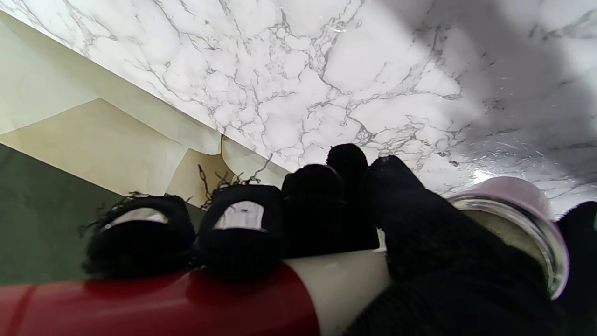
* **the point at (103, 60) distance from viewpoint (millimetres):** 376
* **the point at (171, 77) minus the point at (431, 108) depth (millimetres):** 100
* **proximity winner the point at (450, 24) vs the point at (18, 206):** point at (450, 24)
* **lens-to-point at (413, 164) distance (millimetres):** 357
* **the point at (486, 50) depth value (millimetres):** 188
